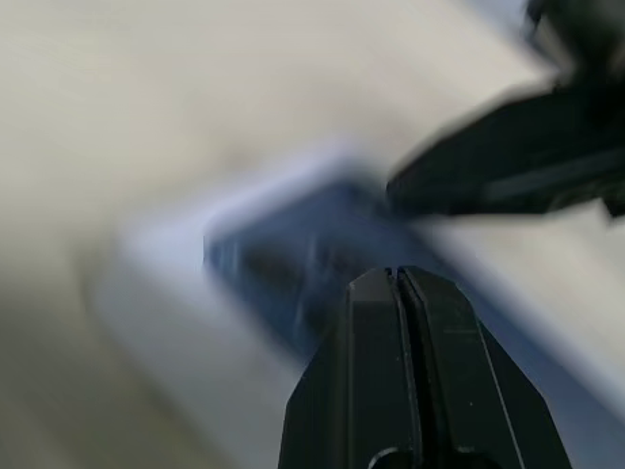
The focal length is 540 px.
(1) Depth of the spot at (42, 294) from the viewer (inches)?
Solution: About 4.7 in
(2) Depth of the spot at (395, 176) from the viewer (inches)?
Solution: About 5.3 in
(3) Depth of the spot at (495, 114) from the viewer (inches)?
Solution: About 5.4 in
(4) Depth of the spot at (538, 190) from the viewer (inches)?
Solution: About 5.0 in
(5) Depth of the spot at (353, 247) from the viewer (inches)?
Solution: About 5.6 in
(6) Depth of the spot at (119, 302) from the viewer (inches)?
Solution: About 4.6 in
